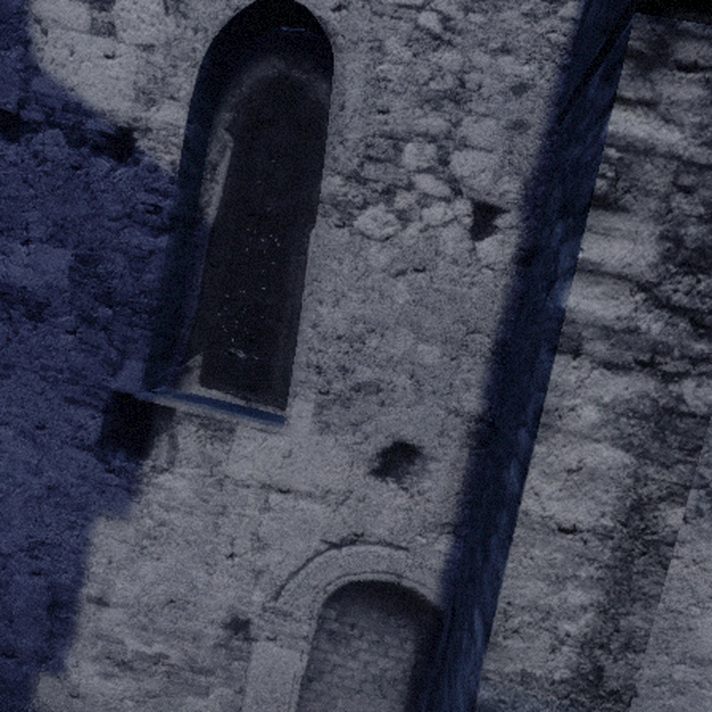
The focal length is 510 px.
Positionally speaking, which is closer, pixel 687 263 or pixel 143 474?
pixel 687 263

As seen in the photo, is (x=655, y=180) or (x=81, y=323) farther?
(x=81, y=323)

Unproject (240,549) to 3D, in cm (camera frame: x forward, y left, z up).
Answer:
(351, 79, -134)

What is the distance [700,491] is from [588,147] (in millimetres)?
2258

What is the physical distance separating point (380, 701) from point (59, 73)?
15.4ft

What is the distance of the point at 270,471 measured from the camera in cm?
343

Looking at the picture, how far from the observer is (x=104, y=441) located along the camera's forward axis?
11.8 feet

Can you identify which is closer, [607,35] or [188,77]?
[607,35]

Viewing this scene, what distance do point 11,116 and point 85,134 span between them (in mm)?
517

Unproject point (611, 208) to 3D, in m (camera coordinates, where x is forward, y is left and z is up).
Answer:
(1.89, -0.97, 0.55)

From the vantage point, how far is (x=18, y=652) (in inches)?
151

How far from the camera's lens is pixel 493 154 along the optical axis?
3070mm

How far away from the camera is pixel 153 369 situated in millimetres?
3623

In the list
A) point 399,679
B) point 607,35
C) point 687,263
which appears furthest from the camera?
point 399,679

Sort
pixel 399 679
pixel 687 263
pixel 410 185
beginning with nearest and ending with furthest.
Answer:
1. pixel 687 263
2. pixel 410 185
3. pixel 399 679

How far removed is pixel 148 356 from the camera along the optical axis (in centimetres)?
352

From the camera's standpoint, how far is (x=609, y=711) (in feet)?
6.44

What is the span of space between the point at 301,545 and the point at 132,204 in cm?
252

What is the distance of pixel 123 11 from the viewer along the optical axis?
3.35 metres

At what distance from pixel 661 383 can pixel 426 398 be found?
60.5 inches

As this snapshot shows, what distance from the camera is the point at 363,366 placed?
3.28 m

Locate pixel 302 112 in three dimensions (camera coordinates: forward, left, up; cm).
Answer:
(355, 35, 165)

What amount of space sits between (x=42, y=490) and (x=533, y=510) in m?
3.42
